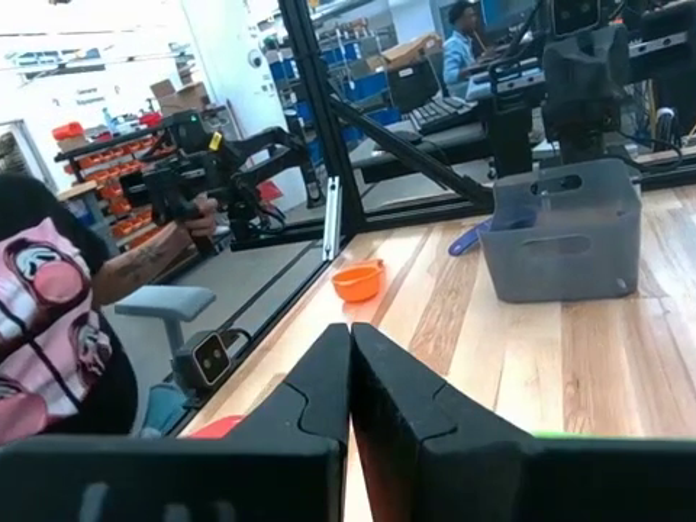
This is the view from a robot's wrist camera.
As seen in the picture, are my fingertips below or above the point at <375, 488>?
above
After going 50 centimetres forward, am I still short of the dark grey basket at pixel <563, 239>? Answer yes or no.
no
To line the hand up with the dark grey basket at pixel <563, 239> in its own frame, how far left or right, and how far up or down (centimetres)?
22 centimetres to the right; 8 centimetres down
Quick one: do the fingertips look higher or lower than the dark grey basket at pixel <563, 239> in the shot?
lower
